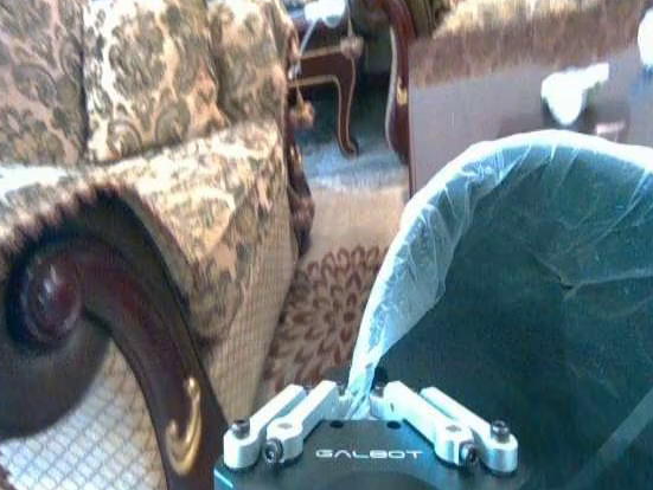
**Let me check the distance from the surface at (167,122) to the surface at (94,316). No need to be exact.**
26 in.

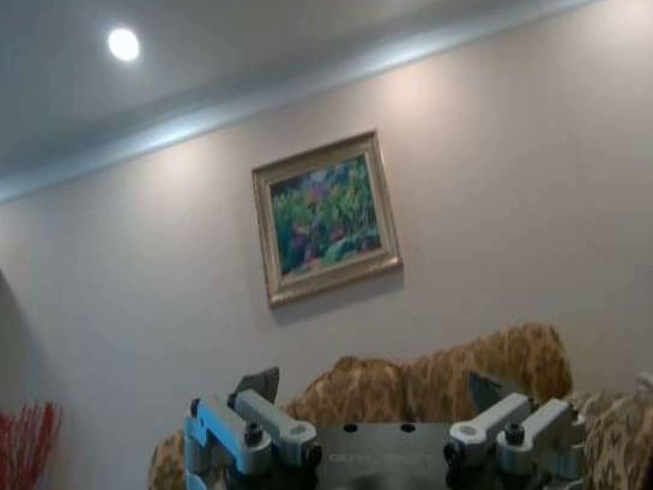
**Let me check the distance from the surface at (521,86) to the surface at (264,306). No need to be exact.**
71 in.

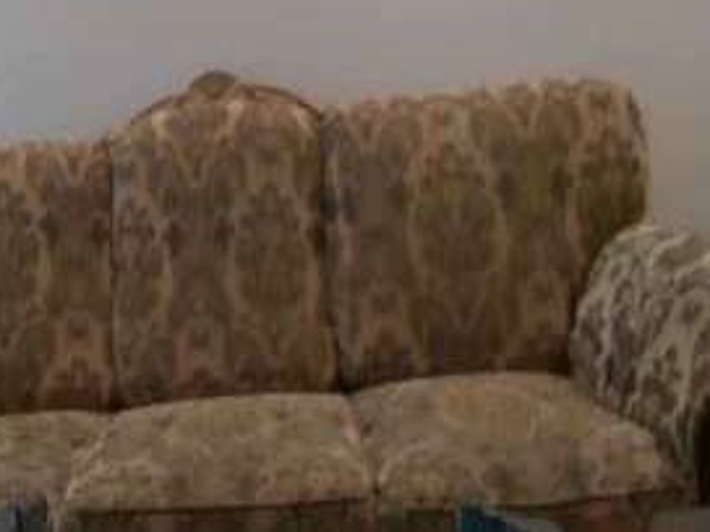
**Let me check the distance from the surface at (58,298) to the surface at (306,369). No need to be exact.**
24 in.

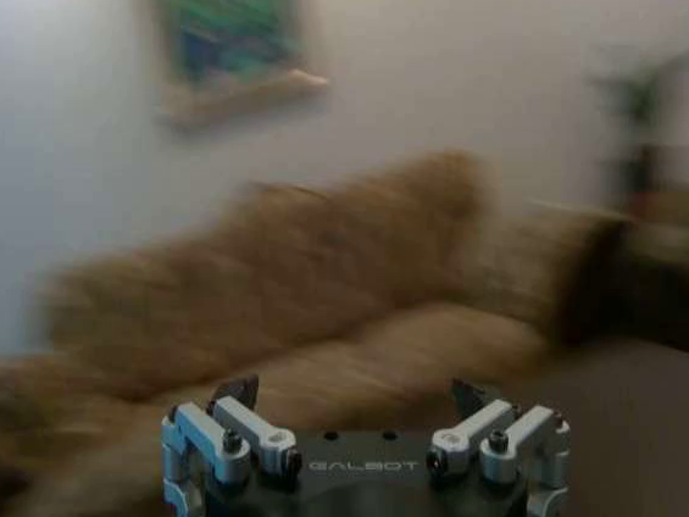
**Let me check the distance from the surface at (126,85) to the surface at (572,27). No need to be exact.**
94 in.

